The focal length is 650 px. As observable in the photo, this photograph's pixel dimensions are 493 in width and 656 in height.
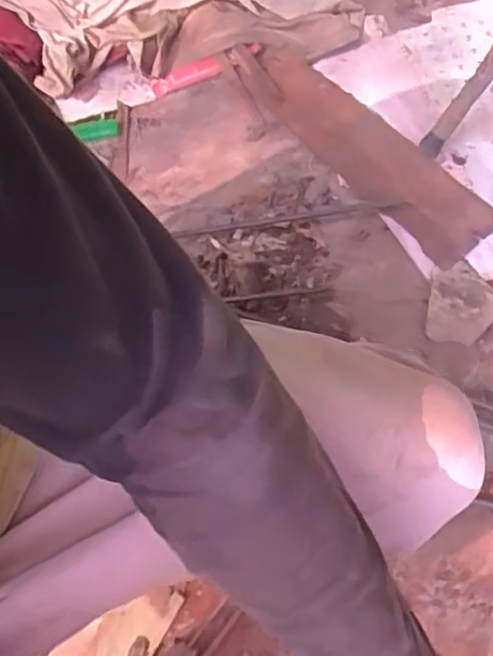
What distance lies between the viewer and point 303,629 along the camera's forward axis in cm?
32.5

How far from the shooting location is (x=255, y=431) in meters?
0.310

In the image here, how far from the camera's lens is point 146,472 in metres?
0.319

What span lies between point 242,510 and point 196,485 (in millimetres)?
24

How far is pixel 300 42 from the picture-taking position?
2.842 ft

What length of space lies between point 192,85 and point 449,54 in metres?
0.347

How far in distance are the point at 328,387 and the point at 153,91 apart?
0.598 m

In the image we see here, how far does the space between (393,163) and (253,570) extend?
60.0 cm

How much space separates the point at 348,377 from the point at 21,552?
21.8 centimetres

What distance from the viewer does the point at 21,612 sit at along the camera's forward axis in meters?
0.361

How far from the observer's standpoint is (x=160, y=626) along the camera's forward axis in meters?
0.672

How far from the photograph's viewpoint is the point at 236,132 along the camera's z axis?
855 mm

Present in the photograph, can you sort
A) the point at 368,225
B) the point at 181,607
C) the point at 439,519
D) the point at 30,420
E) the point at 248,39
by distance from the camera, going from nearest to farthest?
the point at 30,420
the point at 439,519
the point at 181,607
the point at 368,225
the point at 248,39

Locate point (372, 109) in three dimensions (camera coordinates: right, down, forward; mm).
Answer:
(170, -291, 838)

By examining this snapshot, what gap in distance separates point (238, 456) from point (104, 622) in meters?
0.463

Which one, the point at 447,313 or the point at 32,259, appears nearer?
the point at 32,259

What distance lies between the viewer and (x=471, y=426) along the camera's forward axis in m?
0.462

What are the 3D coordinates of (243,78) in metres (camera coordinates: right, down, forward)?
(0.002, -0.333, 0.868)

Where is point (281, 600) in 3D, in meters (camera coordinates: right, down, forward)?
(0.020, 0.132, 0.324)

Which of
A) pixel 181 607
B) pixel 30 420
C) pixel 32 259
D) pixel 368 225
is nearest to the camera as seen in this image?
pixel 32 259

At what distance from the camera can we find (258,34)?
0.869 meters

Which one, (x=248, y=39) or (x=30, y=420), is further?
(x=248, y=39)

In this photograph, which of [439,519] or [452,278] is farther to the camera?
[452,278]
